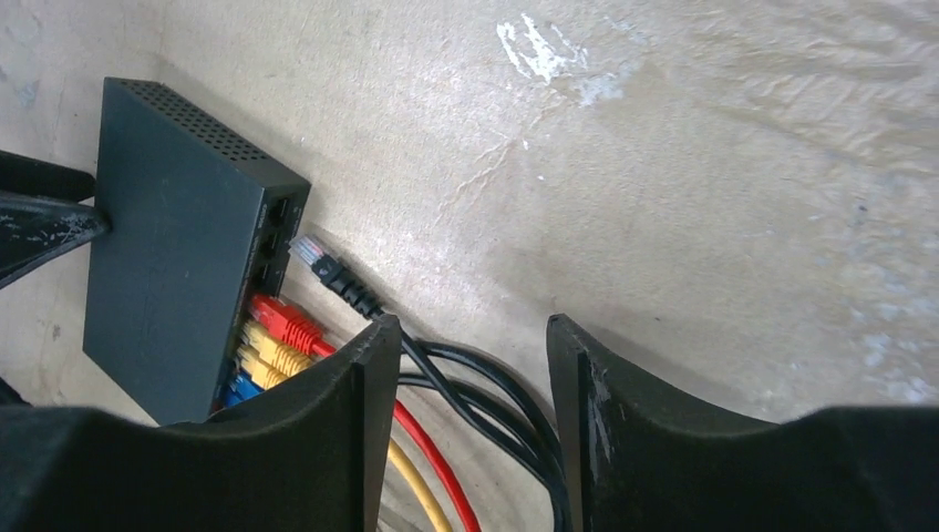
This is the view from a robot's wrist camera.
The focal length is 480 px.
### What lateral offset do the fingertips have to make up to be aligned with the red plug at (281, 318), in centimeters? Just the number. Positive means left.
8.2

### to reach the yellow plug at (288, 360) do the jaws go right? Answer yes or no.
No.

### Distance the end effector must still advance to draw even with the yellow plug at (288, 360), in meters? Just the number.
0.033

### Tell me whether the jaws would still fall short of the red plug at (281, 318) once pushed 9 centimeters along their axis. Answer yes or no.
No.

